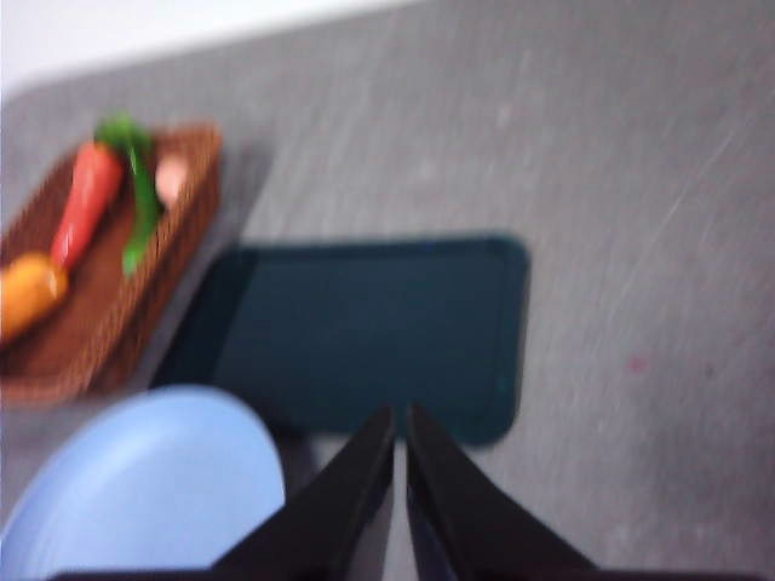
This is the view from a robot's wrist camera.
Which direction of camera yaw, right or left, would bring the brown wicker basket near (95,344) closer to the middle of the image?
Left.
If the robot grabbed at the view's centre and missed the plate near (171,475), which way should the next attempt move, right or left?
Left.
